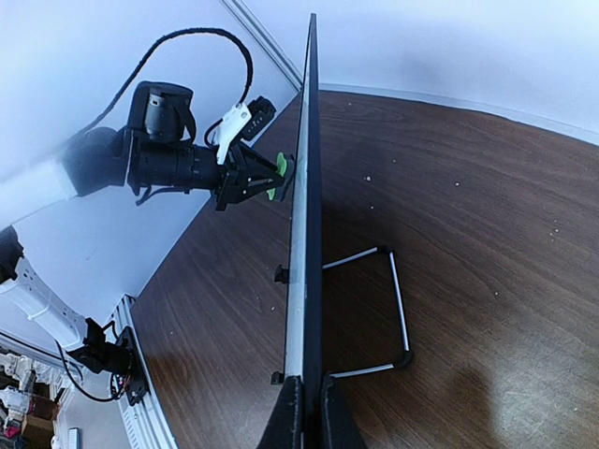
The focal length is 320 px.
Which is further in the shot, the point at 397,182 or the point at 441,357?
the point at 397,182

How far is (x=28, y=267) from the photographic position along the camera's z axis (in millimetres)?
381

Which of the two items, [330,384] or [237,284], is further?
[237,284]

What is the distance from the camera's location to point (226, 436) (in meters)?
0.369

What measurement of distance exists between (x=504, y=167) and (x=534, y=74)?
0.443 ft

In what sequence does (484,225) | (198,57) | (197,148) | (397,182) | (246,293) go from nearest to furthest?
(484,225) < (197,148) < (397,182) < (246,293) < (198,57)

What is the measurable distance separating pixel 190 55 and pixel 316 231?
0.693 metres

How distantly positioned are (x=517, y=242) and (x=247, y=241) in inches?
16.85

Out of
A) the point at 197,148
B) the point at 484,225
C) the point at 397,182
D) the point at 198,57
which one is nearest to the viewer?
the point at 484,225

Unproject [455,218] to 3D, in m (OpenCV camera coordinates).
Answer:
(0.185, -0.005, 0.359)

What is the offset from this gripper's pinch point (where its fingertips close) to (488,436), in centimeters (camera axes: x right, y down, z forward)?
(17.2, 14.7, 12.5)

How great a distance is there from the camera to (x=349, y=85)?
0.649 metres

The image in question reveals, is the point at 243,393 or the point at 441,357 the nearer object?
the point at 441,357

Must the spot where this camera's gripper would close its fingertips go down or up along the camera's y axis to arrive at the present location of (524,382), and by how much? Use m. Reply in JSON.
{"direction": "down", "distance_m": 0.097}

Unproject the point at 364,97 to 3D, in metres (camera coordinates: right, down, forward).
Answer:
(0.120, -0.249, 0.591)

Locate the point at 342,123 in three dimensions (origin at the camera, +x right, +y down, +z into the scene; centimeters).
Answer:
(7.3, -19.1, 58.5)

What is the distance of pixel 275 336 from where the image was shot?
42.0 cm

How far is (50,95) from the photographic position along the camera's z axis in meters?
0.470

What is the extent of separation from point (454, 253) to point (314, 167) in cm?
26.9

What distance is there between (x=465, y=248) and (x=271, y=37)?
0.651 m

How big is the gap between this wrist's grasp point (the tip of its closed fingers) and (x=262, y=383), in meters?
0.343

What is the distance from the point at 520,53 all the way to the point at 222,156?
0.404 metres

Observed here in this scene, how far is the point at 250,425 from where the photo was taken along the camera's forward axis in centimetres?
36.1

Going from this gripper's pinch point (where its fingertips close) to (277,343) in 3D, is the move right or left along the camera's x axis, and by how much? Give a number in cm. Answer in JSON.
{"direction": "left", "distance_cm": 3.8}

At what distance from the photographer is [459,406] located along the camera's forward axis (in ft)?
0.819

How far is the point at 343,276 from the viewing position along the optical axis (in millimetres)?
410

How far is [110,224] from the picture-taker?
0.663 meters
